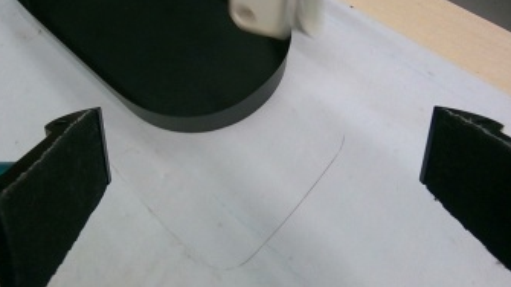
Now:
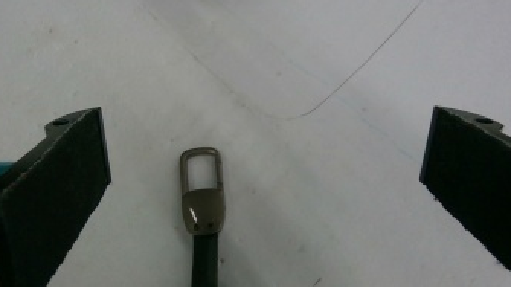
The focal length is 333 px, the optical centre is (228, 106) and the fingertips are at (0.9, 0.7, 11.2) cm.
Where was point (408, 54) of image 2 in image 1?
[328, 203]
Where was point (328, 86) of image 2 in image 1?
[261, 236]
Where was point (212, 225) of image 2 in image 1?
out of view
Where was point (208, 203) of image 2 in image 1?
out of view
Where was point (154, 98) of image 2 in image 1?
[114, 251]
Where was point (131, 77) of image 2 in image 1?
[95, 230]
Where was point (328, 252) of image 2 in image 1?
out of view
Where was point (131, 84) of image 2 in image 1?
[95, 237]
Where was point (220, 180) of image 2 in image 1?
out of view
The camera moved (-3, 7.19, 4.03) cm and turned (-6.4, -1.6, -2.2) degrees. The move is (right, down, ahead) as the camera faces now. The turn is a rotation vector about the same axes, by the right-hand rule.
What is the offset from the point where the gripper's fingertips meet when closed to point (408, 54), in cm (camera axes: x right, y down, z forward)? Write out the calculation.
Match in image 1: (328, 203)
Lens distortion: small
Without the rotation = (328, 203) rotated by (6.4, 1.6, 2.2) degrees = (332, 168)
Shift in y = 168 - 54 = 114 px
Pixels from centre = 168 - 106 = 62 px
Depth = (focal length * move down - pixels from centre * move ahead) / shift = (333 * 7.19 - 62 * 4.03) / 114 = (2394.27 - 249.86) / 114 = 2144.41 / 114 = 18.8 cm
Right of the camera = (x - centre x) * depth / focal length = (408 - 228) * 18.8 / 333 = 10.2 cm
Down from the camera = (y - centre y) * depth / focal length = (54 - 106) * 18.8 / 333 = -2.9 cm
Offset = (right, down, depth) - fingertips = (10.2, -2.9, 18.8) - (0.9, 0.7, 11.2) = (9.3, -3.6, 7.6) cm
Between the fingers? no
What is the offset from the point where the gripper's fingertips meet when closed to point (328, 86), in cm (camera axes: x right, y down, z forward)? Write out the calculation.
Match in image 1: (261, 236)
Lens distortion: small
Without the rotation = (261, 236) rotated by (6.4, 1.6, 2.2) degrees = (265, 196)
Shift in y = 196 - 86 = 110 px
Pixels from centre = 196 - 106 = 90 px
Depth = (focal length * move down - pixels from centre * move ahead) / shift = (333 * 7.19 - 90 * 4.03) / 110 = (2394.27 - 362.7) / 110 = 2031.57 / 110 = 18.5 cm
Right of the camera = (x - centre x) * depth / focal length = (328 - 228) * 18.5 / 333 = 5.6 cm
Down from the camera = (y - centre y) * depth / focal length = (86 - 106) * 18.5 / 333 = -1.1 cm
Offset = (right, down, depth) - fingertips = (5.6, -1.1, 18.5) - (0.9, 0.7, 11.2) = (4.7, -1.8, 7.3) cm
Between the fingers? no
